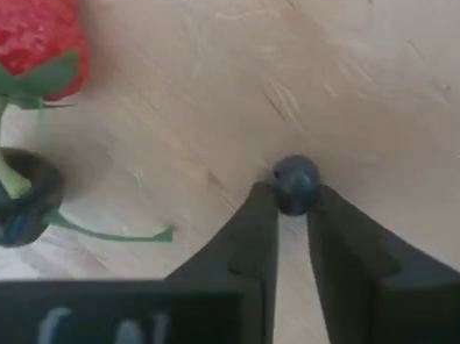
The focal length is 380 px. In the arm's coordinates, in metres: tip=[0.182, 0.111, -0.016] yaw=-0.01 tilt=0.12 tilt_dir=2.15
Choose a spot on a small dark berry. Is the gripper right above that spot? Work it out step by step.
Small dark berry: at (296, 181)
Spot straight below the gripper: (299, 199)
Error right in the picture ≈ -0.001 m
Error up in the picture ≈ 0.008 m
Picture right, in the arm's axes = (cos(yaw), sin(yaw)) = (cos(-0.01), sin(-0.01)) = (1.000, -0.010)
Picture up, in the arm's axes = (-sin(yaw), cos(yaw)) = (0.010, 1.000)
Move = error right × picture right + error up × picture up = -0.001 × (1.000, -0.010) + 0.008 × (0.010, 1.000) = (-0.001, 0.008) m
Target = tip + move = (0.182, 0.111) + (-0.001, 0.008) = (0.181, 0.119) m
Length of the move = √((-0.001)² + 0.008²) = 0.008 m
Lined up (within 0.02 m)? 0.008 < 0.02, so yes
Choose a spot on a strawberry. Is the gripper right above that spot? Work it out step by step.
Strawberry: at (2, 20)
Spot straight below the gripper: (299, 199)
Error right in the picture ≈ -0.060 m
Error up in the picture ≈ 0.049 m
Picture right, in the arm's axes = (cos(yaw), sin(yaw)) = (cos(-0.01), sin(-0.01)) = (1.000, -0.010)
Picture up, in the arm's axes = (-sin(yaw), cos(yaw)) = (0.010, 1.000)
Move = error right × picture right + error up × picture up = -0.060 × (1.000, -0.010) + 0.049 × (0.010, 1.000) = (-0.060, 0.050) m
Target = tip + move = (0.182, 0.111) + (-0.060, 0.050) = (0.122, 0.161) m
Length of the move = √((-0.060)² + 0.050²) = 0.078 m
Lined up (within 0.02 m)? 0.078 ≥ 0.02, so no
